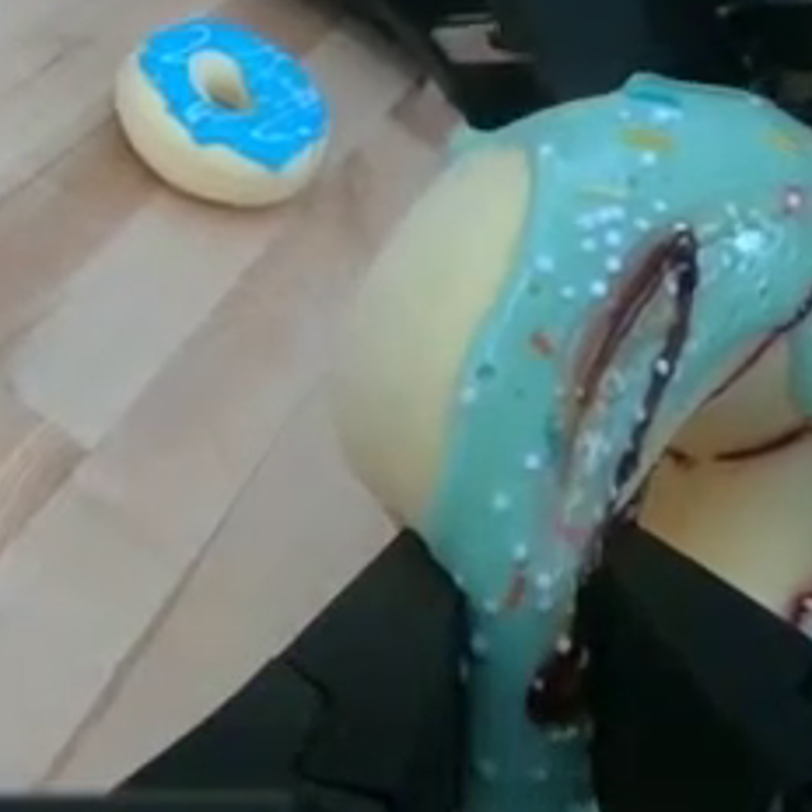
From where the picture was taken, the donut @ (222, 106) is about 43 cm away.
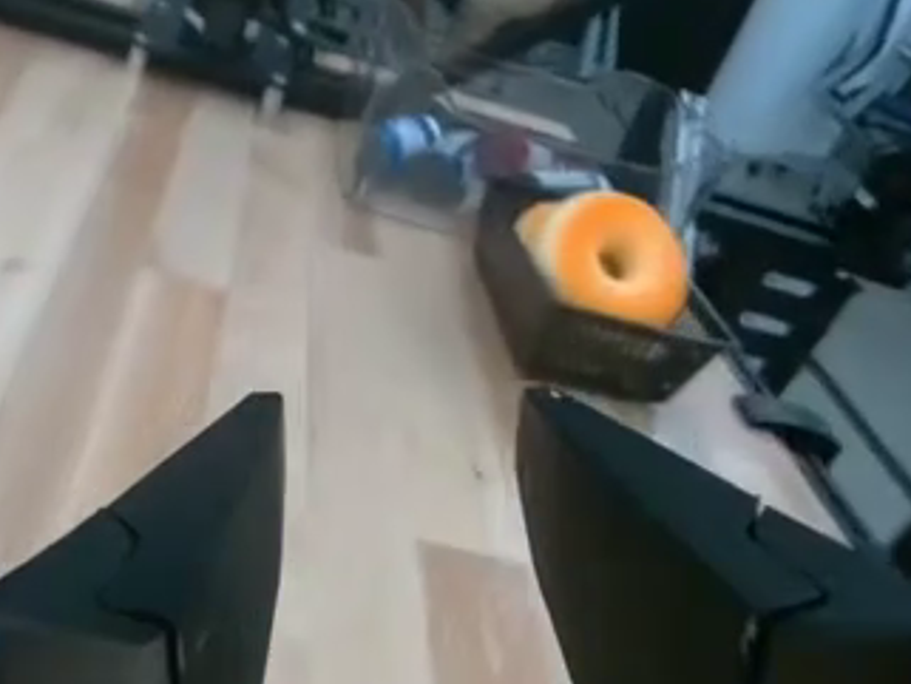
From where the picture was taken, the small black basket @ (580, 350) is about 47 cm away.
